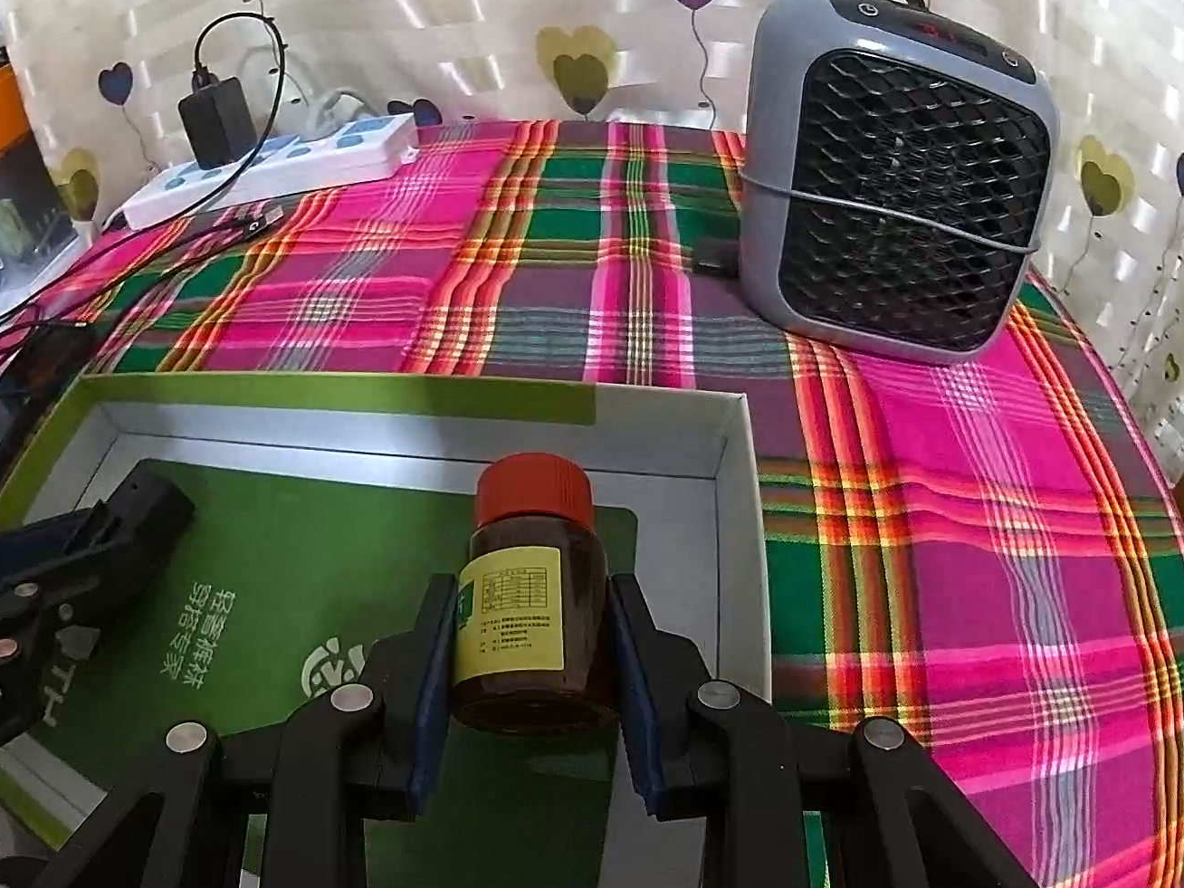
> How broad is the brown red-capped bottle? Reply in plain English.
For the brown red-capped bottle, the width is 0.028 m.
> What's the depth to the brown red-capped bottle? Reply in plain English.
In camera coordinates, the brown red-capped bottle has a depth of 0.090 m.
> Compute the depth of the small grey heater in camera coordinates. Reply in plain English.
The small grey heater has a depth from the camera of 0.120 m.
